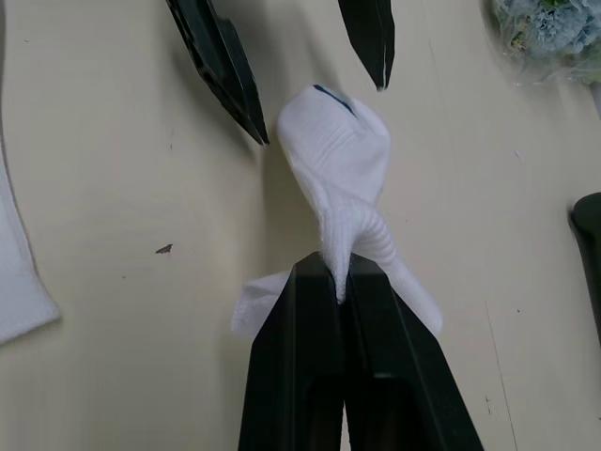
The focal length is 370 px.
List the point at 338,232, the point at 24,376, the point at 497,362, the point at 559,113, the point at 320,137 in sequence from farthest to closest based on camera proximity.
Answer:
the point at 559,113 → the point at 497,362 → the point at 320,137 → the point at 24,376 → the point at 338,232

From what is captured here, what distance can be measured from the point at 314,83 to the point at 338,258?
0.165 metres

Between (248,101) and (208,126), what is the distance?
1.22 inches

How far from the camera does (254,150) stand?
0.604 feet

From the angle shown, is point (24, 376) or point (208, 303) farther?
point (208, 303)

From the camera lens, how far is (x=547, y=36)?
380mm

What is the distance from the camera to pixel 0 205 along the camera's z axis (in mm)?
121

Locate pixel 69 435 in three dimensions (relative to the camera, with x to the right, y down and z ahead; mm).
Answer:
(-76, 70, 120)

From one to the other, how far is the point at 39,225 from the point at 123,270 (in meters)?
0.031

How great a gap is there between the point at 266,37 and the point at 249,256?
0.405ft

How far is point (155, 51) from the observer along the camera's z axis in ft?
0.536

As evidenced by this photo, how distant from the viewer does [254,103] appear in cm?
15.4

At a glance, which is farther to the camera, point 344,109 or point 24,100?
point 344,109

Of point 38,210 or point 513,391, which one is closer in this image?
point 38,210

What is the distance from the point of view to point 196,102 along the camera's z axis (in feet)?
0.560

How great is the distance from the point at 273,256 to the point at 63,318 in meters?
0.089

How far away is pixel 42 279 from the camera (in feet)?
0.403

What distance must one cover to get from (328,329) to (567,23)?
0.456 m

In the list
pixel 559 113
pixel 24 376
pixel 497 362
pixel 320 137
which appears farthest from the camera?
pixel 559 113

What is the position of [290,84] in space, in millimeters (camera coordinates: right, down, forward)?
(-6, -78, 207)

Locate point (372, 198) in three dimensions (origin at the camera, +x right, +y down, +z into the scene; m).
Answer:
(0.028, -0.010, 0.147)

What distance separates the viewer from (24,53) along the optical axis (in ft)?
0.443

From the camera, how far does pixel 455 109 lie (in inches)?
12.38
